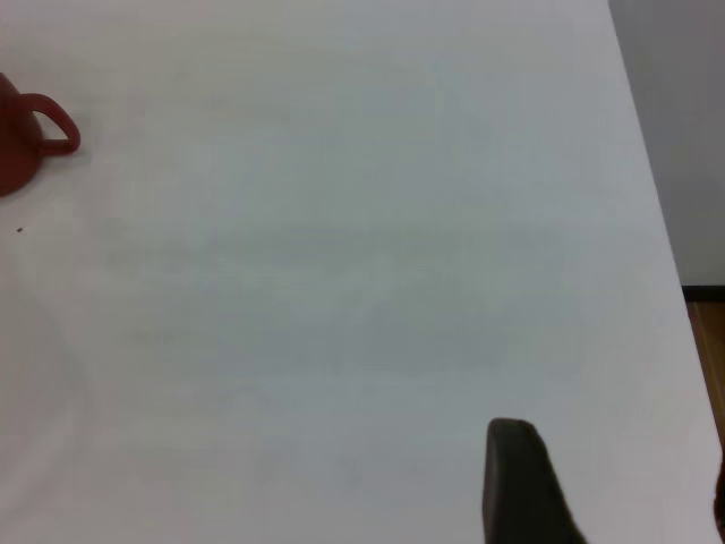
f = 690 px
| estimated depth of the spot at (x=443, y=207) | 592 mm. |
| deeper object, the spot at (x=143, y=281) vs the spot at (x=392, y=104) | The spot at (x=392, y=104). |
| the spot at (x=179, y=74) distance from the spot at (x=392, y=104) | 203 mm. |
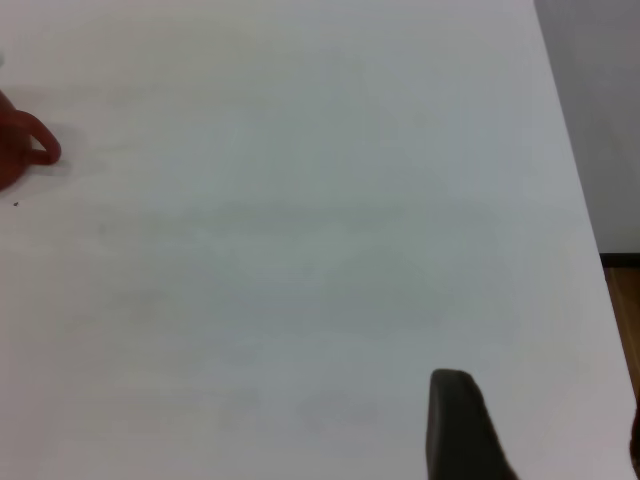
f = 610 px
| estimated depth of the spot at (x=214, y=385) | 488 mm. |
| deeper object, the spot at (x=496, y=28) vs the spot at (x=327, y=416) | The spot at (x=496, y=28). |
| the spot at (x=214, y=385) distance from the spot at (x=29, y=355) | 151 mm. |
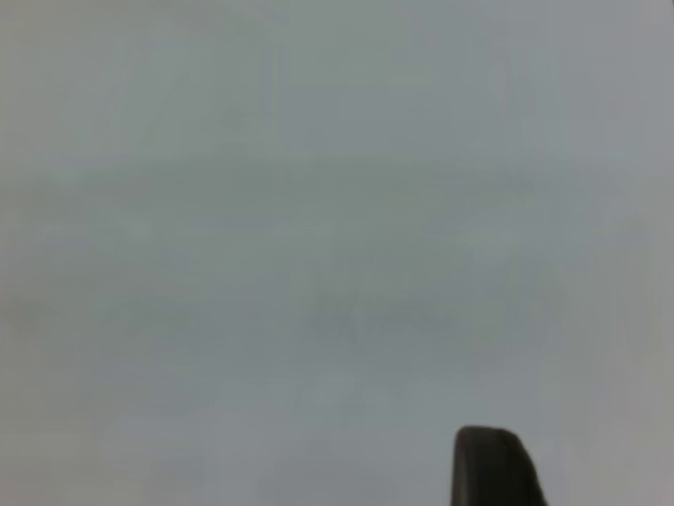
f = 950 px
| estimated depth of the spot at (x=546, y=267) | 558 mm. |
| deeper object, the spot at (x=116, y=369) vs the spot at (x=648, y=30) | The spot at (x=648, y=30). |
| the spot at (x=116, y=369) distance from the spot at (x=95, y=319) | 32 mm. |
